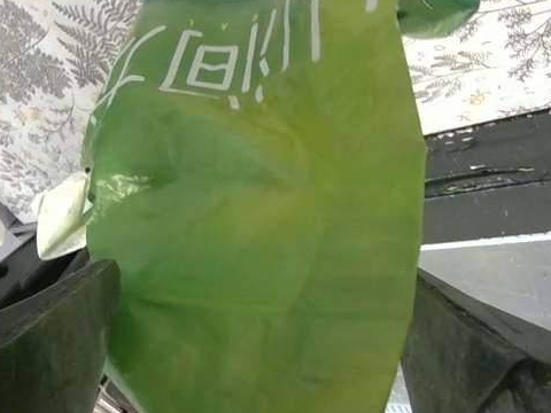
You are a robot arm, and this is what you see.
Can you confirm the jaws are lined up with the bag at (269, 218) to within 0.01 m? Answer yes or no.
no
